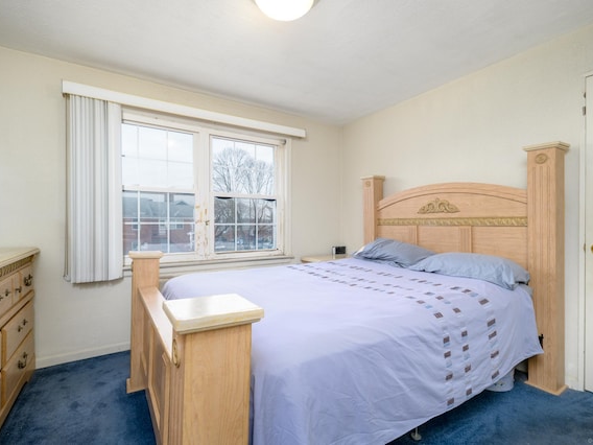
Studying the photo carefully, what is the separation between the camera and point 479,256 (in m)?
2.19

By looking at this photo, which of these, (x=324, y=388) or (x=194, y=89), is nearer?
(x=324, y=388)

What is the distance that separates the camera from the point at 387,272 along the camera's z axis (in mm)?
2431

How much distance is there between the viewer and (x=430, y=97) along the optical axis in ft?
10.1

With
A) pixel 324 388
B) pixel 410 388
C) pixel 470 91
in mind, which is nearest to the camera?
pixel 324 388

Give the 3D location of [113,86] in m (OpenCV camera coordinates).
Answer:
(-1.61, -1.20, 2.83)

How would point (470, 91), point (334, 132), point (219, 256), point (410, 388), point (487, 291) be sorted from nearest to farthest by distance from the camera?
point (410, 388), point (487, 291), point (470, 91), point (219, 256), point (334, 132)

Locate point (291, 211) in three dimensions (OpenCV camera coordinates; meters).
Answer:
(-0.05, -0.13, 3.81)

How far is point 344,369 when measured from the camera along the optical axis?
1.08 metres

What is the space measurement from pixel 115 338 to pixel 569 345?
3.62 m

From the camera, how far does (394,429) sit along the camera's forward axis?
1191 mm

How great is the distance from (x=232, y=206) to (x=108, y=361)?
180 cm

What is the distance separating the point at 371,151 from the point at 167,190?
2349 millimetres

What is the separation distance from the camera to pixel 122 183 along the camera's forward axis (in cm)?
295

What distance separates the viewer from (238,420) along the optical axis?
2.84 feet

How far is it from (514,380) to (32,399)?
325cm

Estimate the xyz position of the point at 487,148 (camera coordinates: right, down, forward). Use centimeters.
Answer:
(164, -63, 261)

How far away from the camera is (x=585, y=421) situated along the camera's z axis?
1.71 metres

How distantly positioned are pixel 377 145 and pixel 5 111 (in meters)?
3.42

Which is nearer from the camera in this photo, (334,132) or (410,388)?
(410,388)

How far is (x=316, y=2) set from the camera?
1864mm

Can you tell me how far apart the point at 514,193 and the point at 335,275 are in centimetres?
148

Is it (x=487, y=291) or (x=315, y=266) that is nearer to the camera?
(x=487, y=291)
